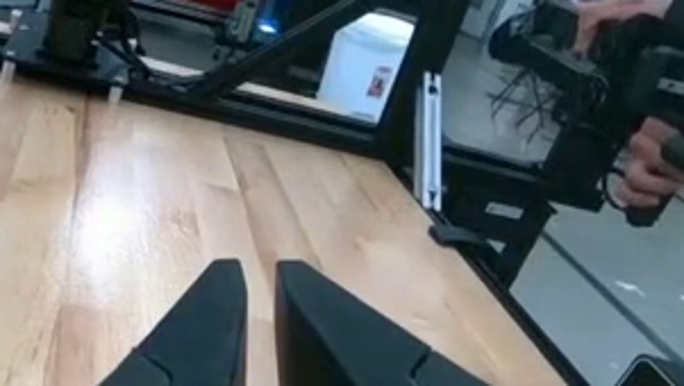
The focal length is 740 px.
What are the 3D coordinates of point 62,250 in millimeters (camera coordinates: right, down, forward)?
(-175, 37, 439)

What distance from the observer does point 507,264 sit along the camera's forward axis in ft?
3.047

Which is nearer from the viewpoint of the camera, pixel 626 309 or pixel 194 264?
pixel 194 264

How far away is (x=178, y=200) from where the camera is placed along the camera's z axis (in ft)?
1.844

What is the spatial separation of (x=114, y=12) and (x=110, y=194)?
0.277 metres

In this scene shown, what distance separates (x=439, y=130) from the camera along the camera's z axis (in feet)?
2.640

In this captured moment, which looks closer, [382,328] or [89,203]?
[382,328]

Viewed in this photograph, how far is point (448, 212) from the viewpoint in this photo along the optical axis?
874 millimetres

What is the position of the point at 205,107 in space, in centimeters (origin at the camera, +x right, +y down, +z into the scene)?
(-14.5, -9.0, 76.6)

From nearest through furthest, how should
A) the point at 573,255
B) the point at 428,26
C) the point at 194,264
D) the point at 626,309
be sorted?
the point at 194,264 → the point at 428,26 → the point at 626,309 → the point at 573,255

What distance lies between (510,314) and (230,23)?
4469 mm

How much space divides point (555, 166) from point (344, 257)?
45.3 cm

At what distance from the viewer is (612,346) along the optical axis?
9.477 ft

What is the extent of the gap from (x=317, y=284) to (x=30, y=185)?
45.6 centimetres

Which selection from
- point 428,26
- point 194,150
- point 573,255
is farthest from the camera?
point 573,255

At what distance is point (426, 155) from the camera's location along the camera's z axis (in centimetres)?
79.0

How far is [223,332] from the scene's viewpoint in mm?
79

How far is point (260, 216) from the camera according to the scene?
23.28 inches

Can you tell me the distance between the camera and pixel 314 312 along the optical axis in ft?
0.283

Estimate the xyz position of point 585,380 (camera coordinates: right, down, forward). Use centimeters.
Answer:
(15.5, 12.3, 52.7)

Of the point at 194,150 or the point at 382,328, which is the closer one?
the point at 382,328

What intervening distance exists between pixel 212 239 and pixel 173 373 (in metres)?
0.465

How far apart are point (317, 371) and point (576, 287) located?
3.358 metres
